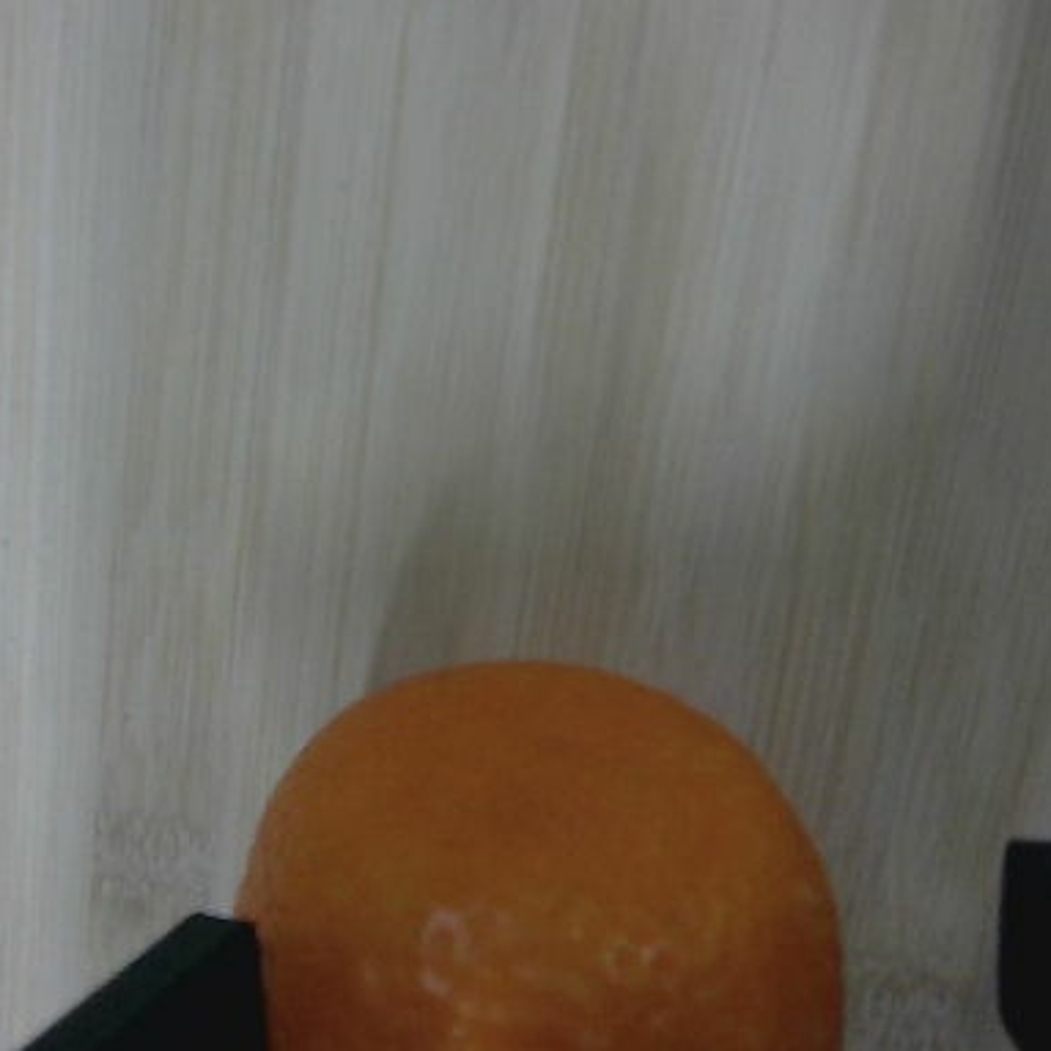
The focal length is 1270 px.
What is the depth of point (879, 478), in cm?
16.1
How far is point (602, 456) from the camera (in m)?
0.166
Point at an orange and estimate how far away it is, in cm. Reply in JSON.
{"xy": [552, 887], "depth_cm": 11.9}
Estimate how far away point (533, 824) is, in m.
0.123
